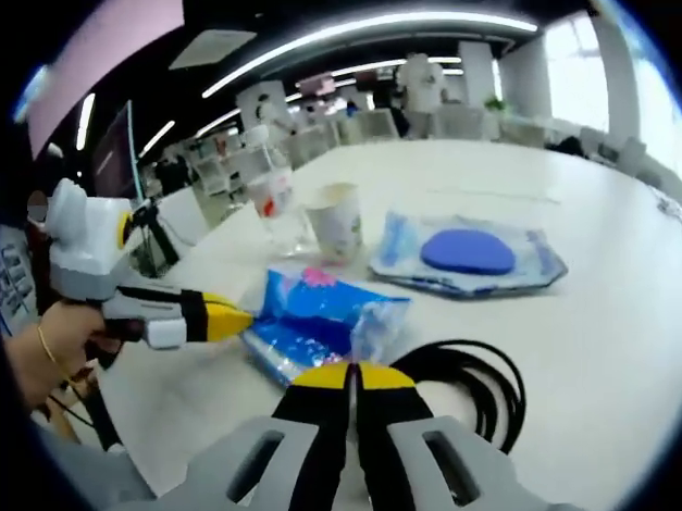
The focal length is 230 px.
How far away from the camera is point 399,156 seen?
2.190ft

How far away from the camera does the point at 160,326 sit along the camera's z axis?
0.113m

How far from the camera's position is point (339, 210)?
23.1 cm

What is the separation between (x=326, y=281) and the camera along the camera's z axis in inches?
8.15

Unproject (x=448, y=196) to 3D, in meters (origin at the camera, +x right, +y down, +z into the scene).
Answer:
(0.193, -0.108, 0.375)

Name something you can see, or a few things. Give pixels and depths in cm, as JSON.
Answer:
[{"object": "packet", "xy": [317, 319], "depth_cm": 17.1}]

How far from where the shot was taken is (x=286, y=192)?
0.896 ft

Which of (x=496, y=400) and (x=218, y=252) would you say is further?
(x=218, y=252)

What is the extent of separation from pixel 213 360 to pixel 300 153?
321.0 cm

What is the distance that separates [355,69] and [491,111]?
10.952 ft

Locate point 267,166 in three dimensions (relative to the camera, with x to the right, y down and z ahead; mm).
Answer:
(-89, -106, 252)

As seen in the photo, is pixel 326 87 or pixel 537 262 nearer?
pixel 537 262

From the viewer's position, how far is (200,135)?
438.9 cm

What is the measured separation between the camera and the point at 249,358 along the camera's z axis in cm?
19.1

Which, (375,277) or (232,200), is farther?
(232,200)

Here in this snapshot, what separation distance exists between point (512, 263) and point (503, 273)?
0.019 m

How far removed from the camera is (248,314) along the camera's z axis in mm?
186

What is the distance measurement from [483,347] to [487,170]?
1.650 ft
